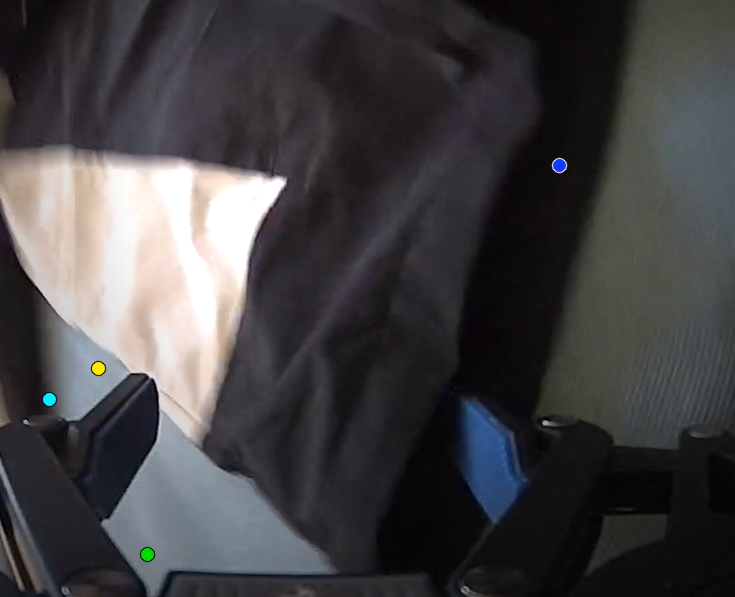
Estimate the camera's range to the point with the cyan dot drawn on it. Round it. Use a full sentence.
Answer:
The point with the cyan dot drawn on it appears at a camera distance of 14 in.
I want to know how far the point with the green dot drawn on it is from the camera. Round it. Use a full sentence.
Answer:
From the lens, the point with the green dot drawn on it is about 12 in away.
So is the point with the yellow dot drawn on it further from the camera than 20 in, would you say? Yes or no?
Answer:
No.
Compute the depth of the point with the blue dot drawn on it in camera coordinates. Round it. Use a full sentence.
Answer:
As far as I can tell, the point with the blue dot drawn on it is 6 in from the camera.
